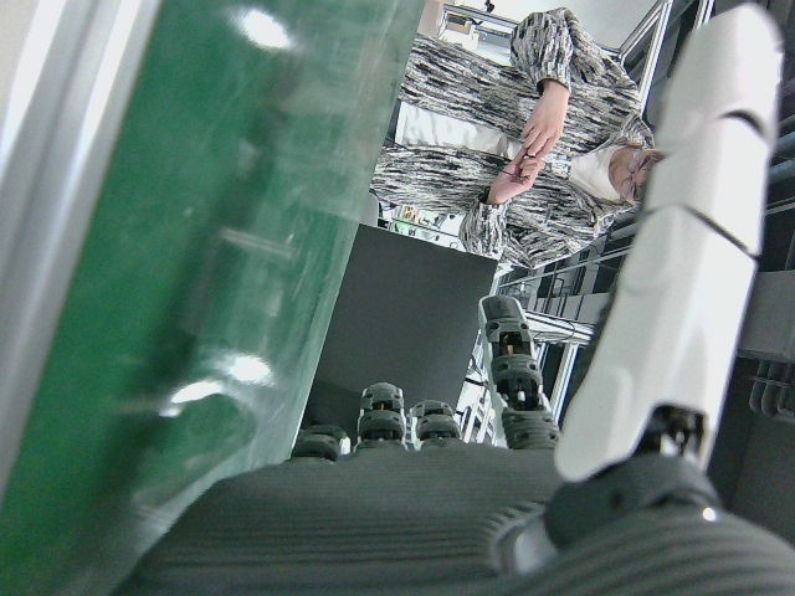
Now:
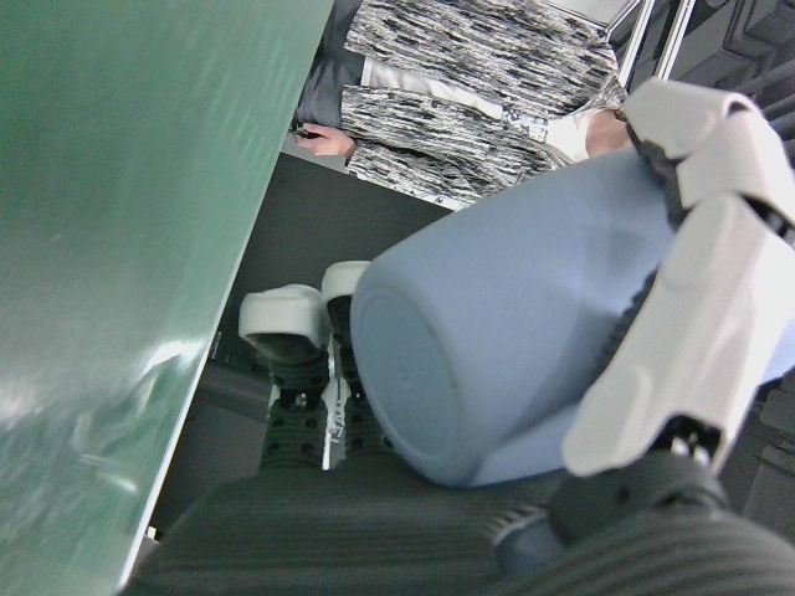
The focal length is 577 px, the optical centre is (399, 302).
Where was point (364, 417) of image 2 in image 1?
hidden
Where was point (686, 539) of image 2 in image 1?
on the gripper
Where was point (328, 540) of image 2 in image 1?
on the gripper
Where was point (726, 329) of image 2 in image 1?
moved
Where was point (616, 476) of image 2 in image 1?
on the gripper
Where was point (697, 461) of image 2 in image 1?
on the gripper
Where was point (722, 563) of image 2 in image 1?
on the gripper
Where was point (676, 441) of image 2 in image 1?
on the gripper
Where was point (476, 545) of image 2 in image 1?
on the gripper
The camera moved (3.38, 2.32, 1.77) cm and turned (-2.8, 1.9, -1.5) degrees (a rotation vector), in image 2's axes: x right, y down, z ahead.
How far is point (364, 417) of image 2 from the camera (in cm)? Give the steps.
Same point in image 1: hidden, so can't triangulate
Estimated depth: about 16.2 cm
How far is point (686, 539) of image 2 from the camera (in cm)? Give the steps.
Same point in image 1: it moves with the camera, so can't triangulate
Estimated depth: about 6.3 cm
